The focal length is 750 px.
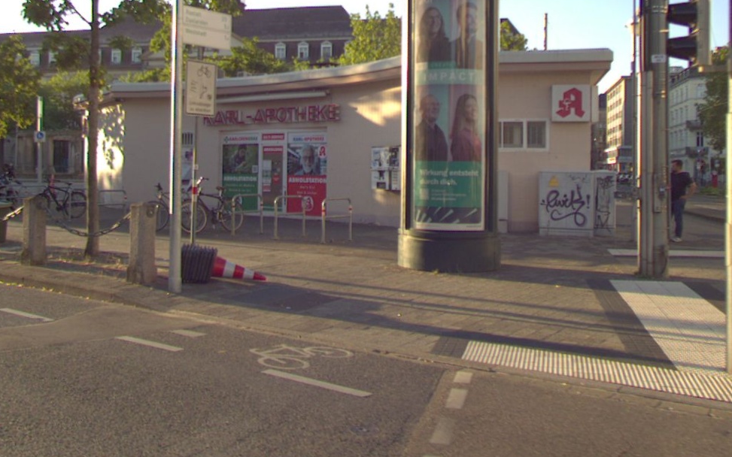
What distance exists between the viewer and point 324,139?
2046 centimetres

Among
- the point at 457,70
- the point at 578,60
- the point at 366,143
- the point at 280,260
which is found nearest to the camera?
the point at 457,70

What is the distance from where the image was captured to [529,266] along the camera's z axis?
36.4ft

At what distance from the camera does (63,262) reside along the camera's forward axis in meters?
11.1

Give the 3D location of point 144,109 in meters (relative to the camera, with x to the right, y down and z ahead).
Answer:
(-7.14, -3.72, 23.65)

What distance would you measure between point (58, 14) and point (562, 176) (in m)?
10.6

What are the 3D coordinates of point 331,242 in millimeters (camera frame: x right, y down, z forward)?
(-649, 241, 14239)

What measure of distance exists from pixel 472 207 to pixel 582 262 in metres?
2.22

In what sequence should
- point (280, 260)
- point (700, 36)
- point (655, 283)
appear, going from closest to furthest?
point (700, 36) < point (655, 283) < point (280, 260)

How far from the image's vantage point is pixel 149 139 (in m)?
23.7

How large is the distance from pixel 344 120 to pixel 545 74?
545 cm

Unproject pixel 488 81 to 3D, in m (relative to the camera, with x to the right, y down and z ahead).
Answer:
(1.78, -2.08, 10.80)

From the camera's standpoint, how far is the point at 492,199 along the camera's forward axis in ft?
35.5

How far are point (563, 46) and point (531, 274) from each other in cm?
770

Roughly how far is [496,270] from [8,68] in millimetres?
24111

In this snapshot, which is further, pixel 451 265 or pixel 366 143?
pixel 366 143

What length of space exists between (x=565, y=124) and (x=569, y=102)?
50 centimetres

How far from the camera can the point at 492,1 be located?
35.1 feet

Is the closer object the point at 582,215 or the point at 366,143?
the point at 582,215

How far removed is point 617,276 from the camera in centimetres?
1014

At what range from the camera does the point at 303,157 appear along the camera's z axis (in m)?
20.9

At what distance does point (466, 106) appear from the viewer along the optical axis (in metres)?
10.6

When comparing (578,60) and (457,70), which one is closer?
(457,70)
